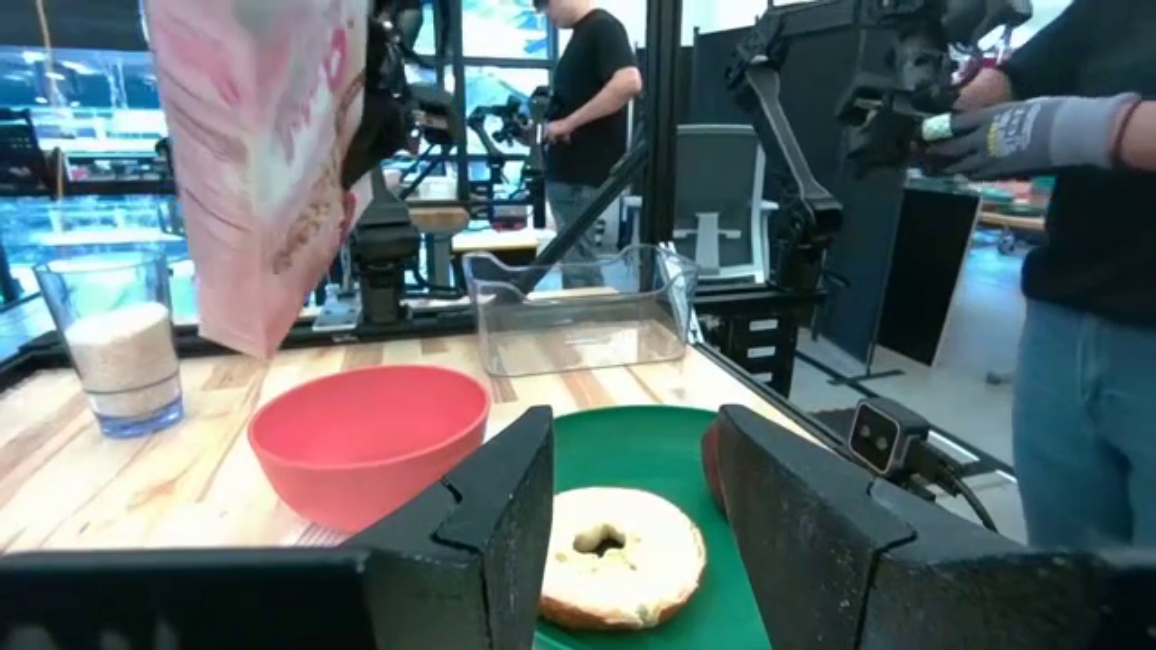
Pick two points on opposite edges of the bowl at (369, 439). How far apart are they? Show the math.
True size ≈ 14.9 cm
Edge pixels: (275, 489), (467, 374)
Apparent size = √((467 - 275)² + (489 - 374)²) = 224 px
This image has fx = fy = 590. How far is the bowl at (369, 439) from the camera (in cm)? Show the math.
Depth = focal length · true size / apparent size = 590 · 14.9 / 224 = 39.2 cm
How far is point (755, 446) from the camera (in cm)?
8.6
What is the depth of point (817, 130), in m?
2.734
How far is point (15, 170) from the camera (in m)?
3.189
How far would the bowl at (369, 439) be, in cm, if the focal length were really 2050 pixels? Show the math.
Depth = focal length · true size / apparent size = 2050 · 14.9 / 224 = 136.4 cm
